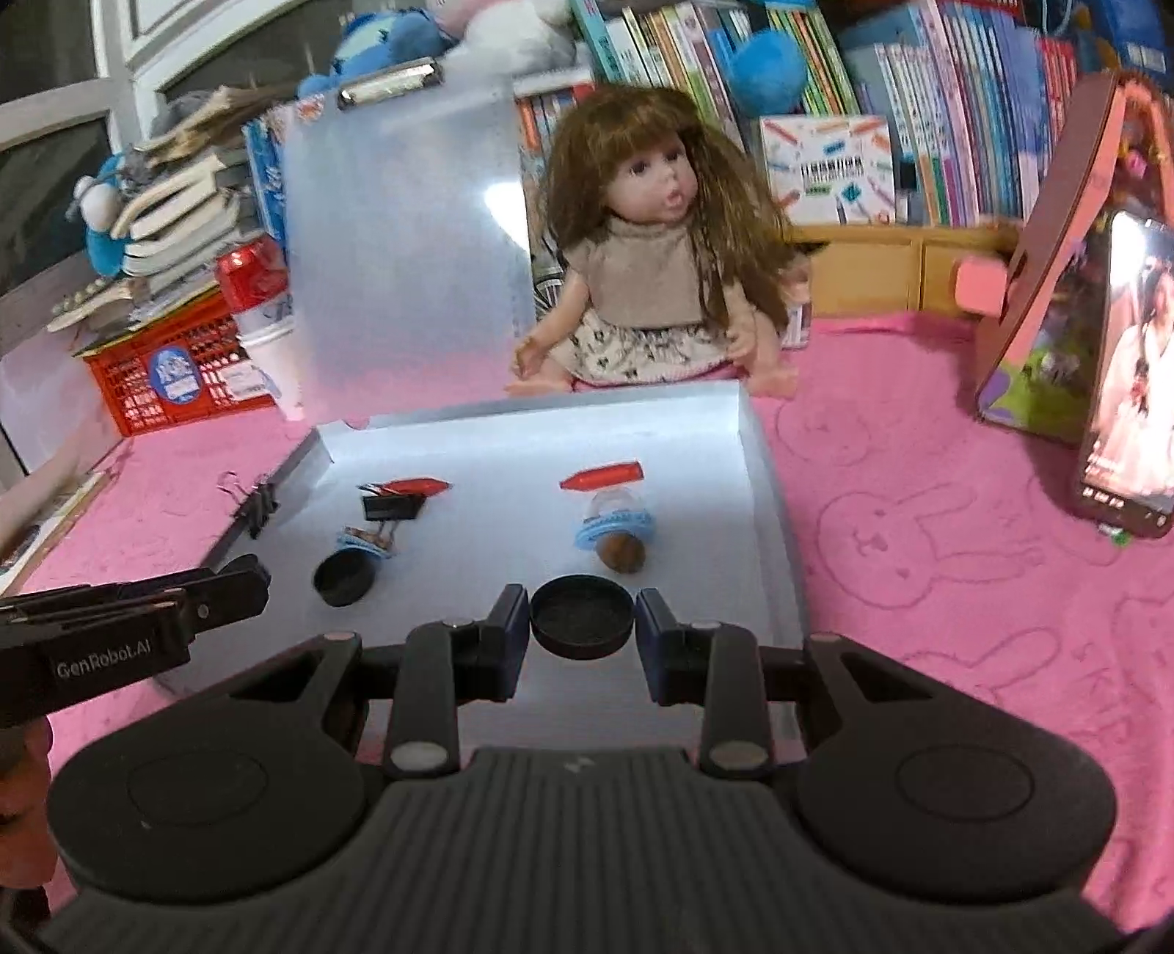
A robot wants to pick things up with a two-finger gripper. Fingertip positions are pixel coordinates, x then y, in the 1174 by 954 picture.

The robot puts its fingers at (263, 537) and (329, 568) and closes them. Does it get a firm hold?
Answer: No

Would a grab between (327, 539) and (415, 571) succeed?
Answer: Yes

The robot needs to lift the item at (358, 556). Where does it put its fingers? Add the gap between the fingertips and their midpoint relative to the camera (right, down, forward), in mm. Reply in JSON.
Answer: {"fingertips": [[304, 560], [408, 587]], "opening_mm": 80, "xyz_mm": [-123, 56, 270]}

